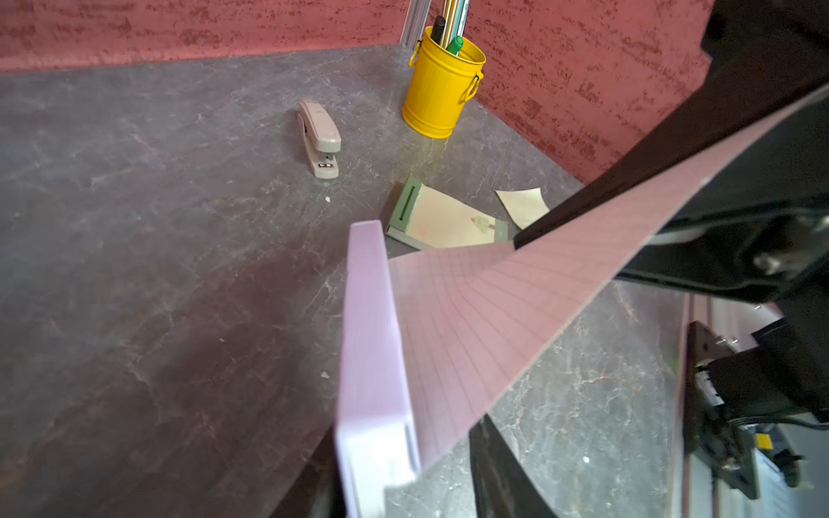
left or right of the jaws: the beige stapler at (317, 130)
Answer in JSON.
=> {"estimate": "left"}
Which one, up or down in the camera frame, makes the tool point straight at the beige stapler at (317, 130)? Answer in JSON.
=> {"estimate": "up"}
how far do the fingers have to go forward to get to the beige stapler at (317, 130)
[millimetres] Answer in JSON.
=> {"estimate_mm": 283}
